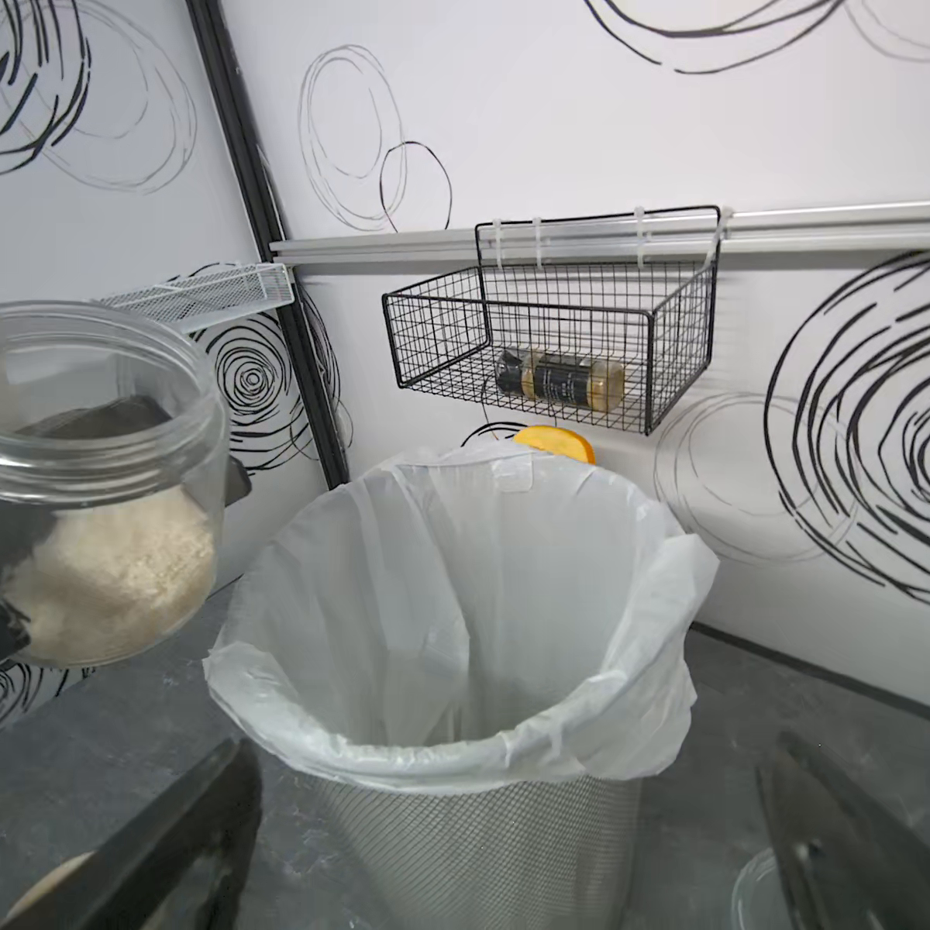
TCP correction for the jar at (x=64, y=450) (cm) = left: 12.4, up: 2.7
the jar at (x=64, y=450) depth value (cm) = 14.3
